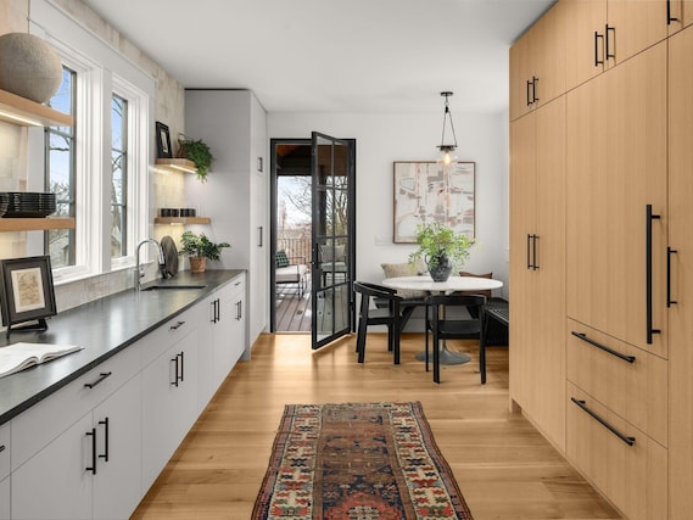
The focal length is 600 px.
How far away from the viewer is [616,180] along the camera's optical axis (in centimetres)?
252

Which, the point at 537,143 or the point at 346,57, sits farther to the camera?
the point at 346,57

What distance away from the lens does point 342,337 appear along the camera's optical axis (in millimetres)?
6731

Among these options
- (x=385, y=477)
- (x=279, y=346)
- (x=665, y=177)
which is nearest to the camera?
(x=665, y=177)

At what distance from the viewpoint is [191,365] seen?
3461 mm

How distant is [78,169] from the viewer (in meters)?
3.51

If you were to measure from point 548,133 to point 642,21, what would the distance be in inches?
42.0

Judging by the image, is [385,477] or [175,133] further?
[175,133]

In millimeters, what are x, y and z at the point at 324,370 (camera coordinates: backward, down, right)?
(-5260, 974, -192)

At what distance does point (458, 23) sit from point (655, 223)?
7.17 feet

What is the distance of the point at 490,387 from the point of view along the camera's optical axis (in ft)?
15.4

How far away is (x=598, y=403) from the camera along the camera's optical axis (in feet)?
8.95

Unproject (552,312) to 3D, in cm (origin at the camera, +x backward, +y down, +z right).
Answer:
(-332, 29, 115)

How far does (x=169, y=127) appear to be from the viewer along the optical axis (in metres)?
5.20

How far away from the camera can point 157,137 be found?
4779mm

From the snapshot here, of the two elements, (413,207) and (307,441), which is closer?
(307,441)

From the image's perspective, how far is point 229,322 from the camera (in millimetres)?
4749

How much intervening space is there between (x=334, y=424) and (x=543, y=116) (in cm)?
228

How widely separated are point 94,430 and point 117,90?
9.25 ft

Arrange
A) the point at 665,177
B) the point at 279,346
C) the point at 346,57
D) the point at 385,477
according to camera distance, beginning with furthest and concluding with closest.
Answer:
the point at 279,346 > the point at 346,57 > the point at 385,477 > the point at 665,177

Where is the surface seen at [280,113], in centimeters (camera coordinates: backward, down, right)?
(-684, -167, -75)

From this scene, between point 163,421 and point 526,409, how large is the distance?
2.21 metres

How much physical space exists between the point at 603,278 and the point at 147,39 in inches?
132
